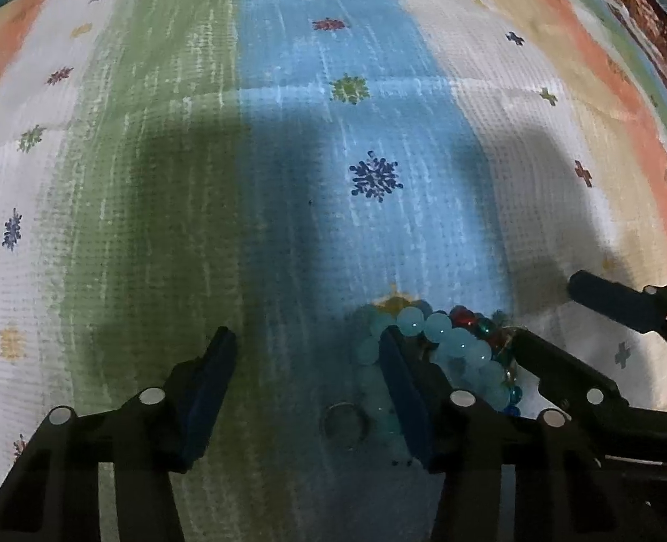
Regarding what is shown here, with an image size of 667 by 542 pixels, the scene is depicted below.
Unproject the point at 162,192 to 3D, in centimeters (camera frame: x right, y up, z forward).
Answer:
(-7.4, 3.4, 12.6)

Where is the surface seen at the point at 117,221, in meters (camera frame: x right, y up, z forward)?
(-0.094, 0.021, 0.120)

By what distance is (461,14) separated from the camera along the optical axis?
0.589 feet

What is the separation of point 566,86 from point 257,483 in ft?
1.02

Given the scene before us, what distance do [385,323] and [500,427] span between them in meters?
0.07

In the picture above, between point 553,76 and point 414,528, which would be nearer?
point 414,528

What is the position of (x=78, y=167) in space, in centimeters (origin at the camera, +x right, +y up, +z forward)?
(-12.6, 5.0, 12.2)

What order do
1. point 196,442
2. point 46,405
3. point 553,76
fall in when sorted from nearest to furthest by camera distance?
point 196,442, point 46,405, point 553,76

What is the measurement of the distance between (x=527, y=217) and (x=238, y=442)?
0.16m

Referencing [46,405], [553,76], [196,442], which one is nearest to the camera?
[196,442]

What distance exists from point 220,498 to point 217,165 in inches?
5.49

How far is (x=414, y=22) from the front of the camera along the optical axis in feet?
0.56

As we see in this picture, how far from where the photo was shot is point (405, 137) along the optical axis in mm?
145

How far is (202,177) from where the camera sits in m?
0.13

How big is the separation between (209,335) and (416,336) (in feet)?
0.26

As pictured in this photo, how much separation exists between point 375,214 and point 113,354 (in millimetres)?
123

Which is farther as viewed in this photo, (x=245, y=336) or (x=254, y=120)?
(x=254, y=120)

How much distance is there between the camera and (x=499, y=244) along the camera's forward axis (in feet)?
0.46

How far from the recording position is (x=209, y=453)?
0.10 metres

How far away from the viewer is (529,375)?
0.424 feet

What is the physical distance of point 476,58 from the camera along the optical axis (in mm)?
167

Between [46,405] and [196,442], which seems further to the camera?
[46,405]

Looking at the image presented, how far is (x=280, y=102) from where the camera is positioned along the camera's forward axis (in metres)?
0.14
